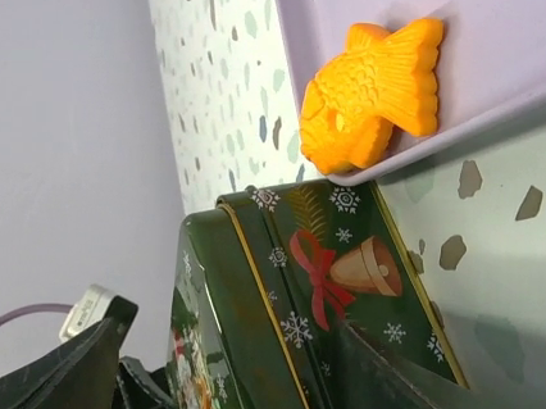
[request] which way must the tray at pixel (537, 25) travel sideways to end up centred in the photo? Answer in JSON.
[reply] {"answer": "left"}
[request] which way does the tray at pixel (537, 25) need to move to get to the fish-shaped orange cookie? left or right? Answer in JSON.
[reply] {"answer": "left"}
